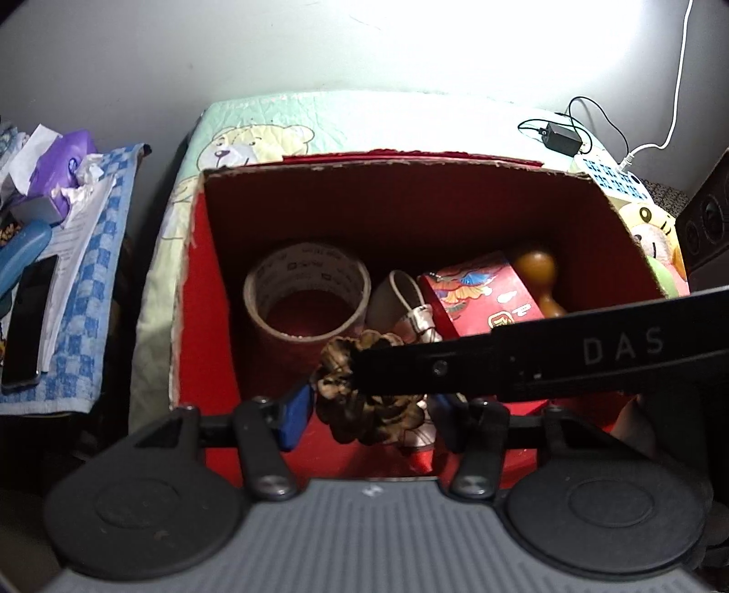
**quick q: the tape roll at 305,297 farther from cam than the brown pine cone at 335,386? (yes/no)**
yes

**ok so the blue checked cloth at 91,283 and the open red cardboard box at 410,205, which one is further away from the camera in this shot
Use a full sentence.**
Ranking the blue checked cloth at 91,283 and the open red cardboard box at 410,205 by depth, the farther comes out as the blue checked cloth.

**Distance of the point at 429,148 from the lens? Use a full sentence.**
The distance between the camera and the point at 429,148 comes out to 435 mm.

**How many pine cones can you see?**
Just one

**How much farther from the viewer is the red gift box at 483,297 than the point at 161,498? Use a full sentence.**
The depth of the red gift box at 483,297 exceeds that of the point at 161,498 by 211 mm.

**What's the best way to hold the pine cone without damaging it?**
Grip it gently so the scales don't snap

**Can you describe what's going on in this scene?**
A gripper with black, rounded parts is holding a brown pine cone over an open red box. Inside the box are a roll of tape, a smaller red box and a few other items. The open box sits on pale green fabric with a cartoon bear print, and a blue checked cloth with a phone and papers lies off to the left.

